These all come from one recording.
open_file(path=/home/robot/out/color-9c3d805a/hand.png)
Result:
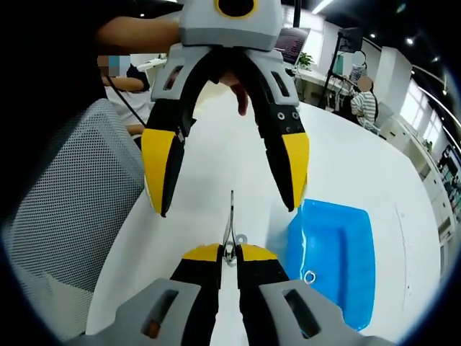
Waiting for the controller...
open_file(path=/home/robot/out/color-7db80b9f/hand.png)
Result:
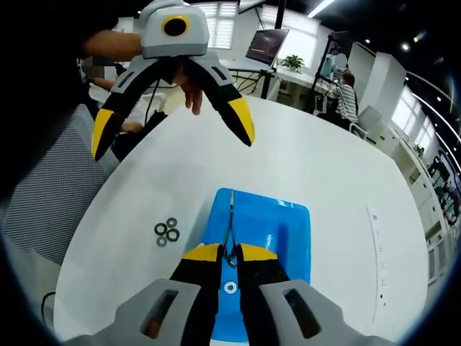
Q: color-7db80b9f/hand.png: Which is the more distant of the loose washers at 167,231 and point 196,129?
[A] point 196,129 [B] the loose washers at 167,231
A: [A]
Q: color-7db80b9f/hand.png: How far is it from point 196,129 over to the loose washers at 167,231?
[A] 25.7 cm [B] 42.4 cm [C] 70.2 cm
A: [A]
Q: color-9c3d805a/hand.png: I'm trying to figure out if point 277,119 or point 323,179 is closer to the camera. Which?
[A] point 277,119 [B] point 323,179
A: [A]
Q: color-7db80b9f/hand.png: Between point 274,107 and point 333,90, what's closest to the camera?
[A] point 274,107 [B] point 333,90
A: [A]
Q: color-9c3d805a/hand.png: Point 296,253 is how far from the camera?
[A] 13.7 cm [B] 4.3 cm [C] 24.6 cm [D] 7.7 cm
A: [A]
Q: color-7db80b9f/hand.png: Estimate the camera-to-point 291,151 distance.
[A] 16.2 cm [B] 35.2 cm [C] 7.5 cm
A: [B]
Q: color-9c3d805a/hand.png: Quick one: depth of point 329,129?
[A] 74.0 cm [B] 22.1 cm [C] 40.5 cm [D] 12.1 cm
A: [C]
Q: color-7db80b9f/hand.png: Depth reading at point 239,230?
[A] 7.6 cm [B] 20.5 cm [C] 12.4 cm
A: [B]
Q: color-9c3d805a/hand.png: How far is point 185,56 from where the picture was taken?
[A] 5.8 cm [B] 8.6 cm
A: [B]
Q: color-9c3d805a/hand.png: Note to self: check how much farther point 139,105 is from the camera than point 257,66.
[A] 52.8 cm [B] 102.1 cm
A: [A]
